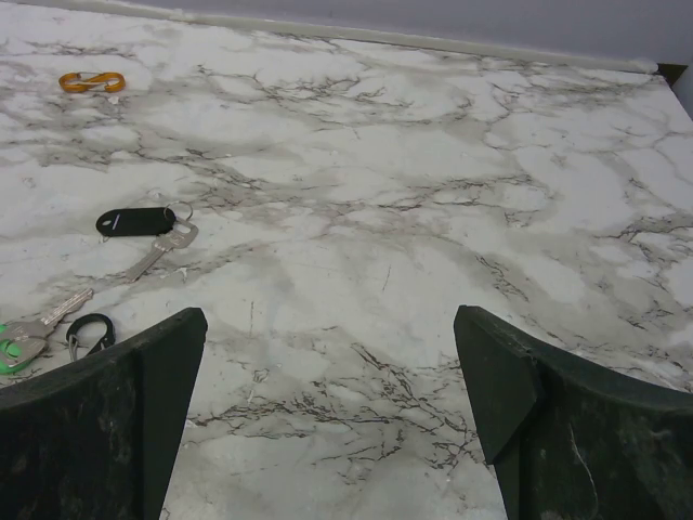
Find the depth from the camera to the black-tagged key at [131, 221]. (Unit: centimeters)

27.0 centimeters

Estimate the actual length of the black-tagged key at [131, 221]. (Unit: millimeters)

50 millimeters

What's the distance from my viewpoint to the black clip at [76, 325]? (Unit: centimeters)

22.4 centimeters

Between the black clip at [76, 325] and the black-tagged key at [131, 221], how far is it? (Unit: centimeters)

7.6 centimeters

